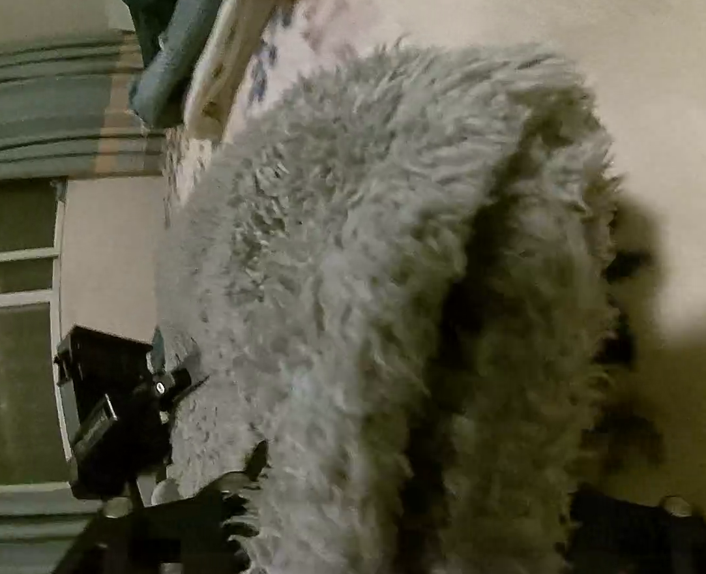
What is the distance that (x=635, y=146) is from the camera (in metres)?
0.069

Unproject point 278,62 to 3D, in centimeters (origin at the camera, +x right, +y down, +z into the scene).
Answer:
(-5.4, -15.2, 24.2)

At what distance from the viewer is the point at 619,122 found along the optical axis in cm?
7.1

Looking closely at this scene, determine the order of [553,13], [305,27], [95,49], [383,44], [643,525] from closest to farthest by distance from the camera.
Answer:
[643,525] < [553,13] < [383,44] < [305,27] < [95,49]

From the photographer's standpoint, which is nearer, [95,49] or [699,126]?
[699,126]

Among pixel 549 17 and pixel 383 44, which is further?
pixel 383 44

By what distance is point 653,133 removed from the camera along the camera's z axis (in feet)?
0.214

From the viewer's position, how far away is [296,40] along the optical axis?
0.703ft

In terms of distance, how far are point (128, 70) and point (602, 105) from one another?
8.002 feet

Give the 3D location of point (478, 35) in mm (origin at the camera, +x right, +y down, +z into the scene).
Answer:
(35, -77, 100)

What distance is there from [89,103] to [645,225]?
7.712 ft

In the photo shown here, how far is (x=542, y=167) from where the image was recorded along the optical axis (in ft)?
0.198

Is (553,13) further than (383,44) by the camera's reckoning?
No

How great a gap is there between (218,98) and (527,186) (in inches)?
14.70

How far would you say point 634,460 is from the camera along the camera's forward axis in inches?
2.87

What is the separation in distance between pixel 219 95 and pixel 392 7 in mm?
272

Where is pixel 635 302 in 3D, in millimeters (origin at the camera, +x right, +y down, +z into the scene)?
(63, 3, 74)

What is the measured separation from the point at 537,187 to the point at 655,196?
0.117 feet

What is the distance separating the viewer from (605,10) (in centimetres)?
6.6

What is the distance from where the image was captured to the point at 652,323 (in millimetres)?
70

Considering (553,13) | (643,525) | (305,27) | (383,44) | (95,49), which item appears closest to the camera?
(643,525)

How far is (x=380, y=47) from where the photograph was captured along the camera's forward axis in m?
0.141
